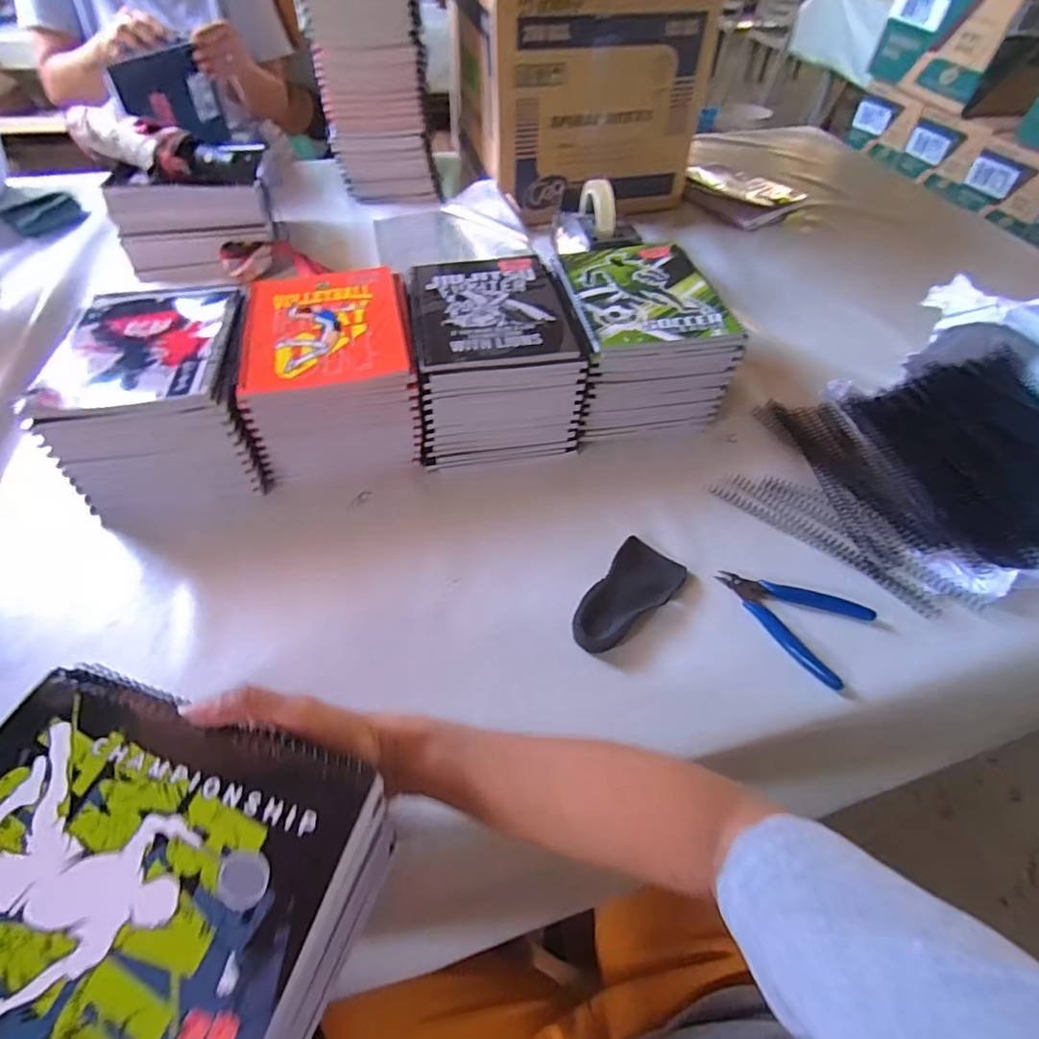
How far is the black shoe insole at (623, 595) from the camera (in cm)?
46.7
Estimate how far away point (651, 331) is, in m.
0.57
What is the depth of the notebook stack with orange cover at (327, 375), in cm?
58.1
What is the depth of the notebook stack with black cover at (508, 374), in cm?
60.0
